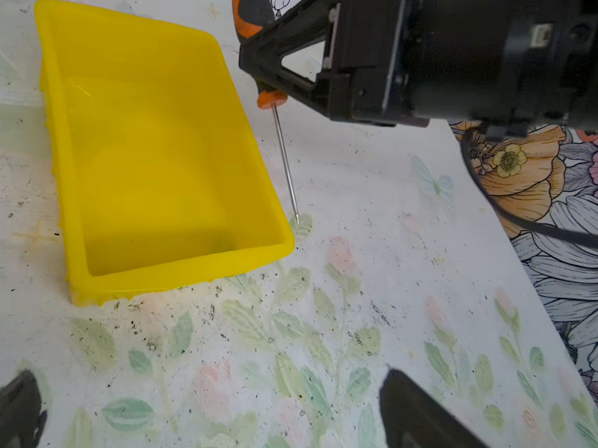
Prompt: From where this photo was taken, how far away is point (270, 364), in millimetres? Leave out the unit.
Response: 329

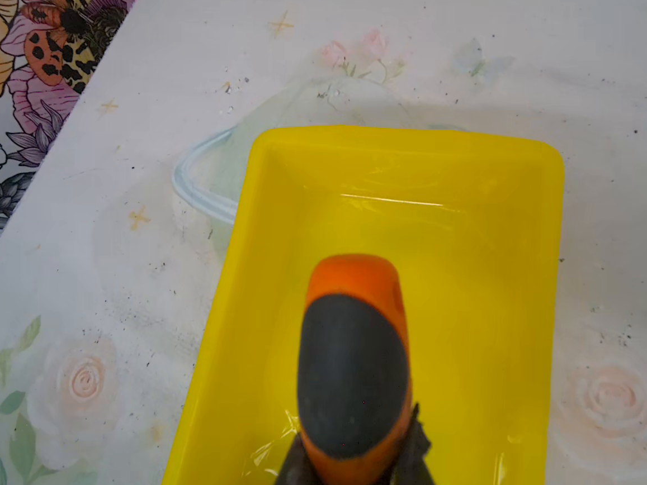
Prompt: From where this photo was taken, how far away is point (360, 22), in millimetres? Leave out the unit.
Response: 339

